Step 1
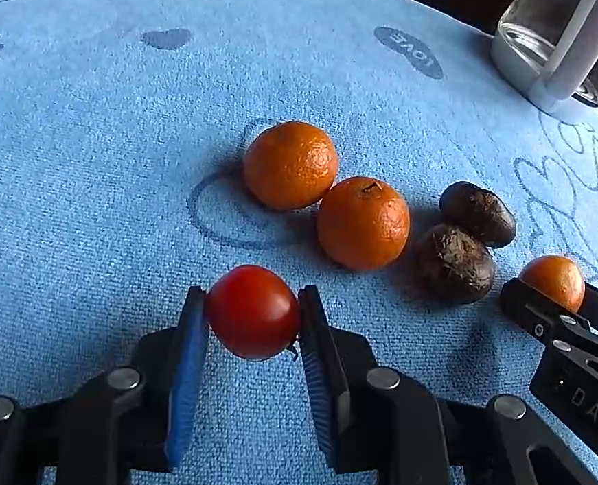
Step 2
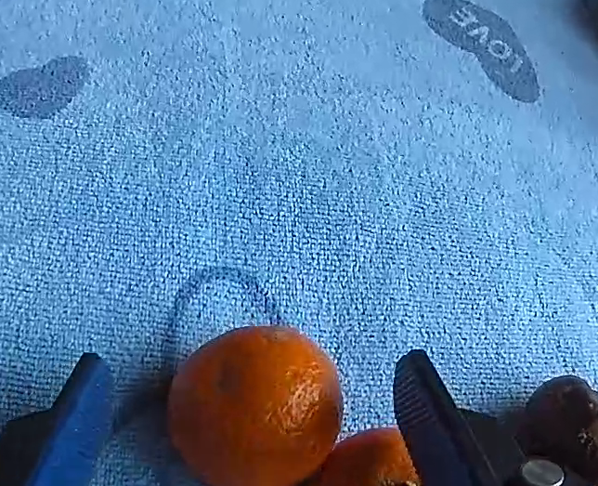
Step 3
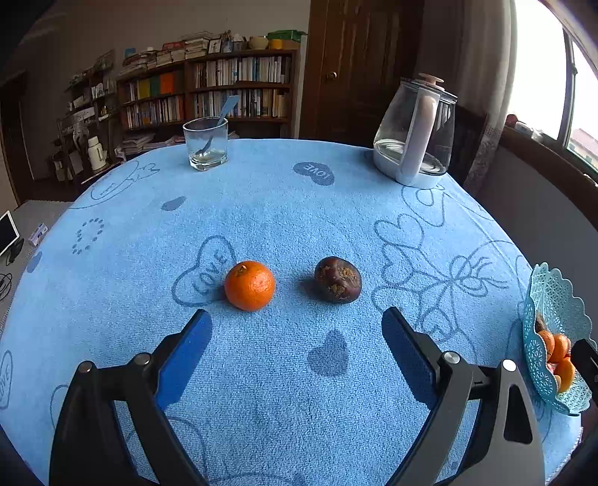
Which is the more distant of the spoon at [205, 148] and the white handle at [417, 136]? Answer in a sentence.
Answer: Between the spoon at [205, 148] and the white handle at [417, 136], the greater distance from the camera belongs to the spoon.
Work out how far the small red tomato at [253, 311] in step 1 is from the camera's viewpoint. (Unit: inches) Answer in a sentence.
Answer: The camera is separated from the small red tomato at [253, 311] in step 1 by 4.4 in.
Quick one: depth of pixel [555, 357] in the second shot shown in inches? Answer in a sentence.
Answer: Pixel [555, 357] in the second shot shown lies at roughly 7.0 in from the camera.
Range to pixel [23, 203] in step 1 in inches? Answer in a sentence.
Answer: In camera coordinates, pixel [23, 203] in step 1 has a depth of 5.5 in.
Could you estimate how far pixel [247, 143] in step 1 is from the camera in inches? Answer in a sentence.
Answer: Measured from the camera, pixel [247, 143] in step 1 is 7.9 in away.
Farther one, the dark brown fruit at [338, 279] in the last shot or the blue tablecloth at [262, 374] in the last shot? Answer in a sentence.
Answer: Measured from the camera, the farther of the dark brown fruit at [338, 279] in the last shot and the blue tablecloth at [262, 374] in the last shot is the dark brown fruit.
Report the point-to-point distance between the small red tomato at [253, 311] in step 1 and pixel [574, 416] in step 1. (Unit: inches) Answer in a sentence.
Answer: The distance separating the small red tomato at [253, 311] in step 1 and pixel [574, 416] in step 1 is roughly 4.1 in.
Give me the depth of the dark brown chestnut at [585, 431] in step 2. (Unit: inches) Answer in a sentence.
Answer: Seen from the camera, the dark brown chestnut at [585, 431] in step 2 lies at a depth of 5.3 in.
